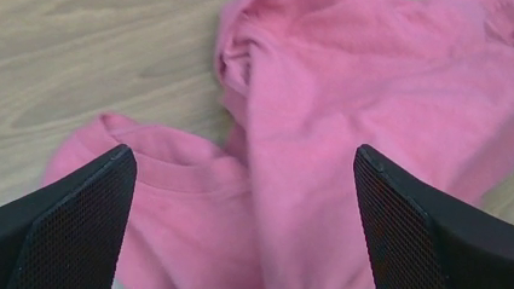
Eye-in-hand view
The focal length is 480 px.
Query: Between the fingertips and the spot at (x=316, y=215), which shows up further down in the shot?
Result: The spot at (x=316, y=215) is further down in the shot.
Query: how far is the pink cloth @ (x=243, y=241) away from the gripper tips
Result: It's 15.3cm.
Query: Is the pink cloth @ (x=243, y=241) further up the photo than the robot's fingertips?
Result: No.
